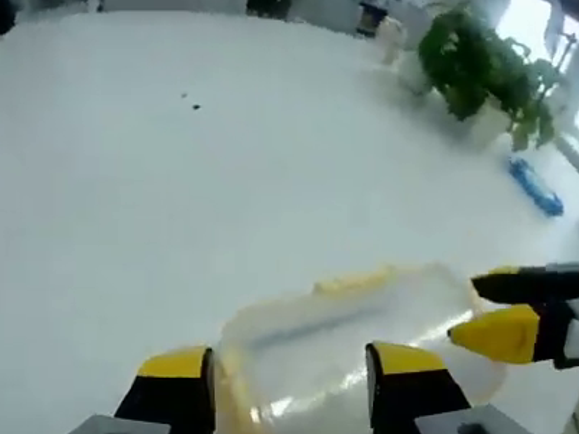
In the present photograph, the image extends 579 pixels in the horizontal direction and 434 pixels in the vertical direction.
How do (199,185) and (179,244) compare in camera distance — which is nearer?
(179,244)

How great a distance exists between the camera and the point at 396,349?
104 millimetres

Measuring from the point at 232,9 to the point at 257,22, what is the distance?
0.363ft

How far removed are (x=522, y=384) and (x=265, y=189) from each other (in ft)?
1.20

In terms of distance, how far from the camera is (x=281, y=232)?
280 millimetres

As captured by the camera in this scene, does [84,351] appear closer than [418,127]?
Yes

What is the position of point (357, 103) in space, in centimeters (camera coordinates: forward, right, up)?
(53.2, 12.8, 21.1)

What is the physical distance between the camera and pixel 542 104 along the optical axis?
46.5 centimetres

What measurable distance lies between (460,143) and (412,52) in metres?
0.28

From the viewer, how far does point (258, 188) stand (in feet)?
1.01

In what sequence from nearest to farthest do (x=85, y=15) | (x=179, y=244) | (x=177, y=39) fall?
(x=179, y=244) < (x=177, y=39) < (x=85, y=15)

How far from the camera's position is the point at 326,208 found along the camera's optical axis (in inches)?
12.54

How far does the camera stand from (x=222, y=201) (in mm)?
284

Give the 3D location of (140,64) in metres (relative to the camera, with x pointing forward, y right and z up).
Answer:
(0.431, -0.256, 0.258)

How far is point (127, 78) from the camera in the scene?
0.39m

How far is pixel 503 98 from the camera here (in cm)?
47.5

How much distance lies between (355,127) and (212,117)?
222mm

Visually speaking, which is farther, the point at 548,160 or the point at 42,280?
the point at 548,160

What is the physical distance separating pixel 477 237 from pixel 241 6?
931 mm

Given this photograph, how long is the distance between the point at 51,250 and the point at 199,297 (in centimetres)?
13.4

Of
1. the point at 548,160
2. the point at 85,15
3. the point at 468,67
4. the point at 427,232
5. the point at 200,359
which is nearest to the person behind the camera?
the point at 200,359

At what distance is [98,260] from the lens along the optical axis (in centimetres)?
20.5

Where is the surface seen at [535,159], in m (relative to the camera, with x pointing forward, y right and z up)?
(0.762, 0.819, 0.183)
